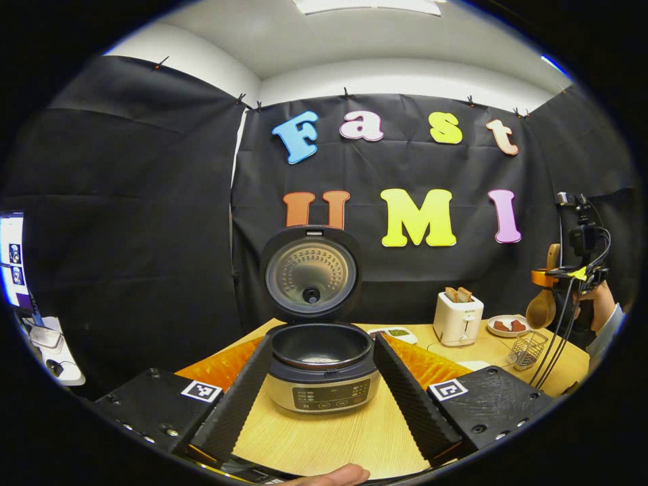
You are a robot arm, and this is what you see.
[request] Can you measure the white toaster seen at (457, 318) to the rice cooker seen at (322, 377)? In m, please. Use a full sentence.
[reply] In the real scene, the white toaster seen at (457, 318) and the rice cooker seen at (322, 377) are separated by 0.442 metres, point to point.
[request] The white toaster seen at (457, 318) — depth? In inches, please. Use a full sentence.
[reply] The range from the camera to the white toaster seen at (457, 318) is 19.2 inches.
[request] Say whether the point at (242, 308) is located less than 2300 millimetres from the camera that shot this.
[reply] Yes.
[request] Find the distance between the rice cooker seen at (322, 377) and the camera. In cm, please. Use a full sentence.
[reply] The distance from the camera to the rice cooker seen at (322, 377) is 25.8 centimetres.
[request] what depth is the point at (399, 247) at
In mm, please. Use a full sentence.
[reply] From the viewpoint of this photo, the point at (399, 247) is 877 millimetres away.
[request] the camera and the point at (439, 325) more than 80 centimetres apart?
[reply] No.
